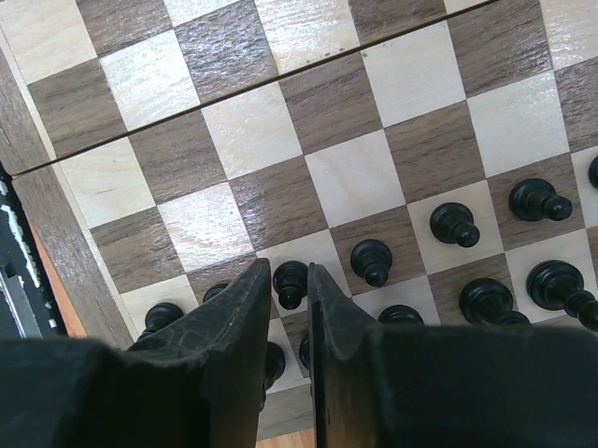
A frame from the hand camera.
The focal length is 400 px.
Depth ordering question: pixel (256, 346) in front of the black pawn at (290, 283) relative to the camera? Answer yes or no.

Yes

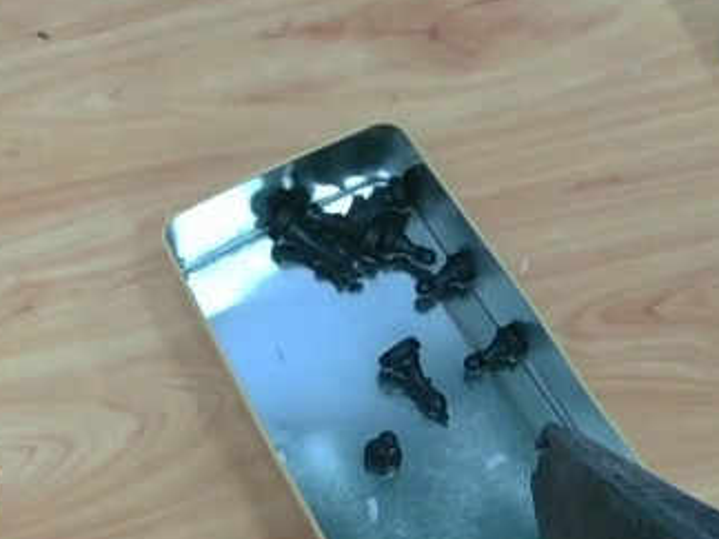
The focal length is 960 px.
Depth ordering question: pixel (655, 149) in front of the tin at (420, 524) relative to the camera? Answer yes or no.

No

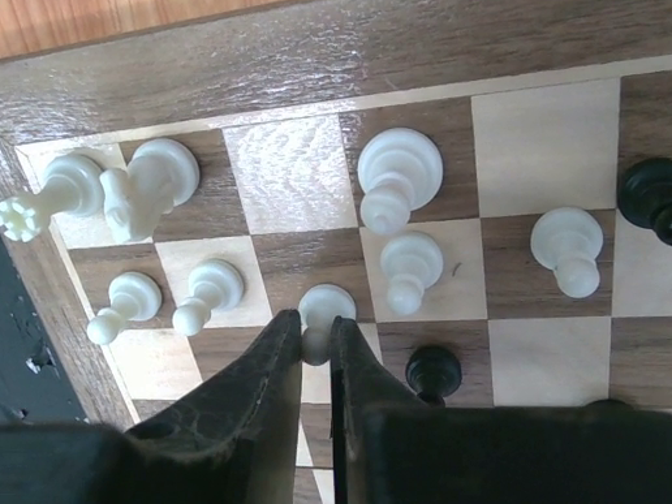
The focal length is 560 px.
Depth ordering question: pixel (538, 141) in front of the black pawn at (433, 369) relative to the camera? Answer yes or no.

Yes

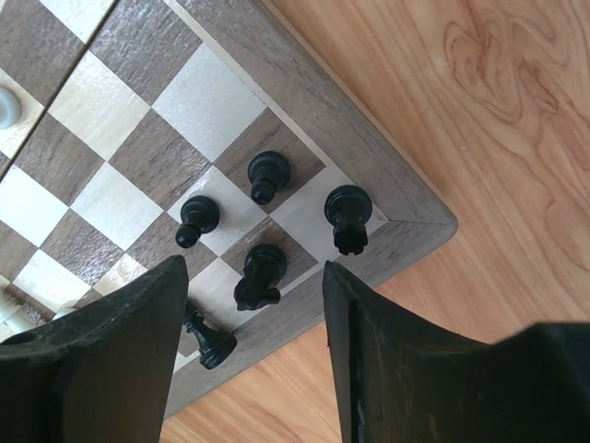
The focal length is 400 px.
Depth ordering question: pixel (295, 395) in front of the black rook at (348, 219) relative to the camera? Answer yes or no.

No

